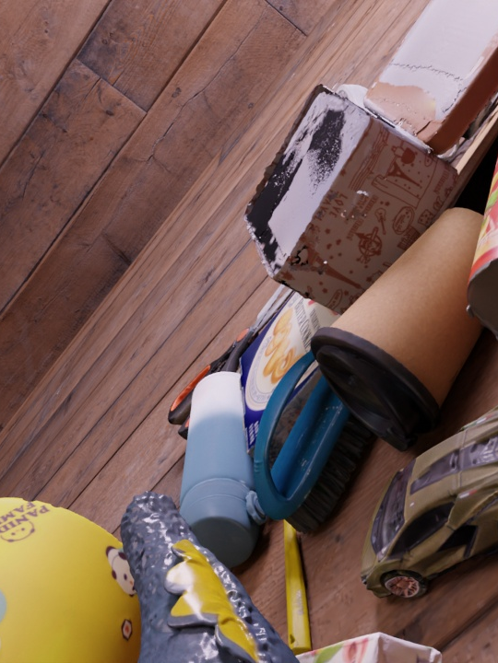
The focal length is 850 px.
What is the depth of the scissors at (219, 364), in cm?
88.3
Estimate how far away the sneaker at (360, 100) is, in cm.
78.9
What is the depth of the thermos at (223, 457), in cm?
70.3
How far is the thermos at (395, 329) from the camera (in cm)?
52.8
